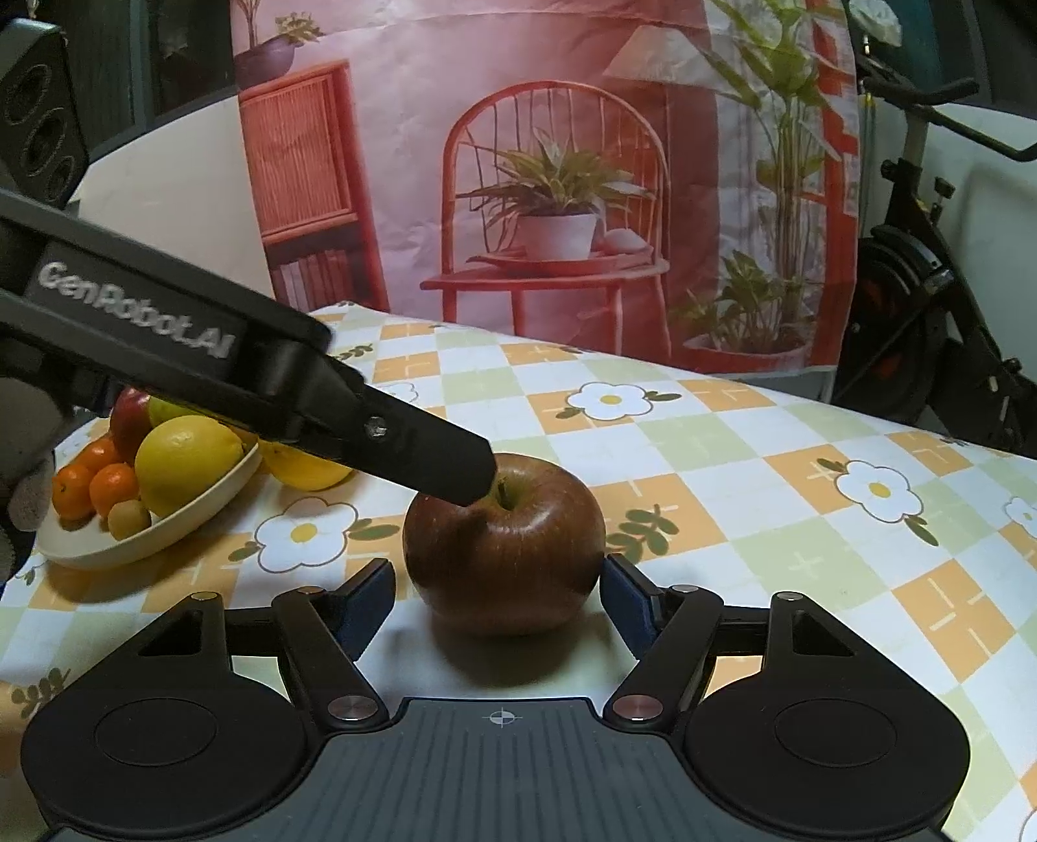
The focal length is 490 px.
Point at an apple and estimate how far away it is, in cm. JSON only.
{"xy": [512, 562], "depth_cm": 12.1}
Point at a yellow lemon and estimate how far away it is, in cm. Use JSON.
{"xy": [188, 451], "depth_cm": 20.7}
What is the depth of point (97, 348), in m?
0.051
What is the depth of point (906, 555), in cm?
16.0
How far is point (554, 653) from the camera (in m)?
0.157
